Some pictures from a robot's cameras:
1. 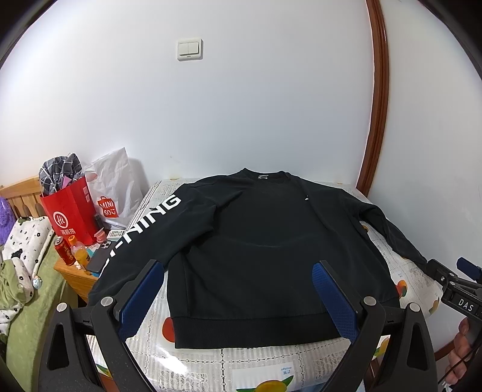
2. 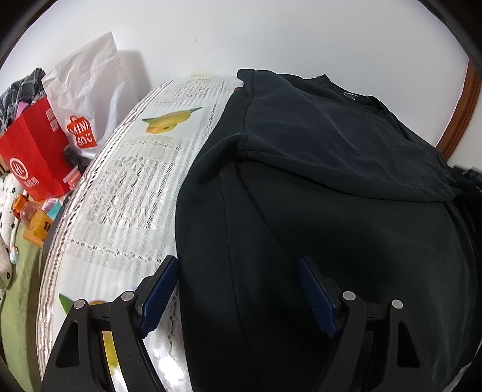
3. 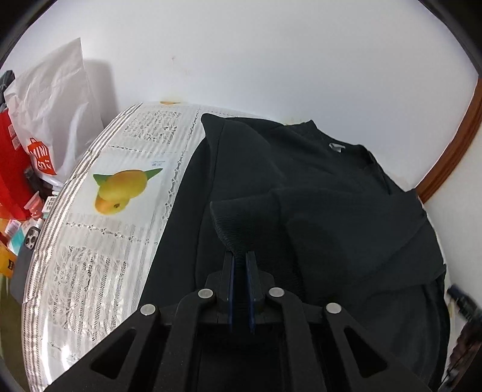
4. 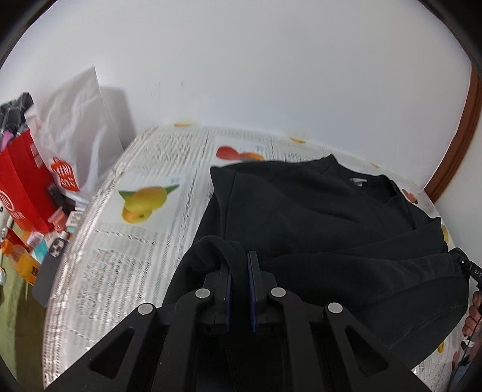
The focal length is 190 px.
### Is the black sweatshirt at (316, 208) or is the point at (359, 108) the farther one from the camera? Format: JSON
{"value": "point at (359, 108)"}

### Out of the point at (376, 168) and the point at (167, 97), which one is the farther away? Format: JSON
{"value": "point at (376, 168)"}

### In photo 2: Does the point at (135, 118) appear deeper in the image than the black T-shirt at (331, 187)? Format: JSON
{"value": true}

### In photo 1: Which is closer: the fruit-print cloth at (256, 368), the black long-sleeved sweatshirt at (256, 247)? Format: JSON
{"value": "fruit-print cloth"}

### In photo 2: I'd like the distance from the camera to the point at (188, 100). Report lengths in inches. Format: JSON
{"value_in": 9.6}

